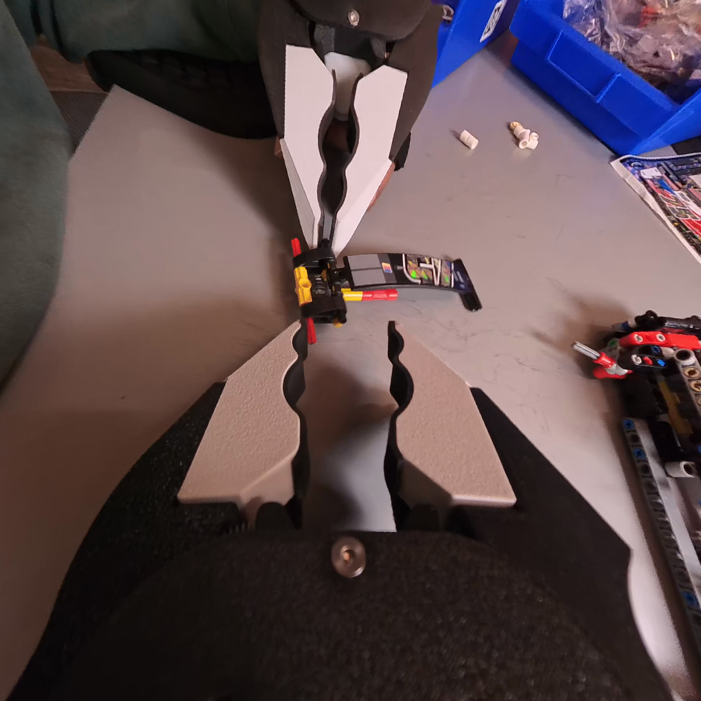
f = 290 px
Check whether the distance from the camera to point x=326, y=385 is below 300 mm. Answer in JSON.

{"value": true}

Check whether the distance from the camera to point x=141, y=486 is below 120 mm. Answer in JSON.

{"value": true}

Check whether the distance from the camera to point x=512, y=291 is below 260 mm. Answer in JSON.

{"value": true}

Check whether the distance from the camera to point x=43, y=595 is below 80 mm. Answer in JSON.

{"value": false}

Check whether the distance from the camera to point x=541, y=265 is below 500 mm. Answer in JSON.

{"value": true}

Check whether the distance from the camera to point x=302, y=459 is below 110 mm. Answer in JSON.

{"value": true}

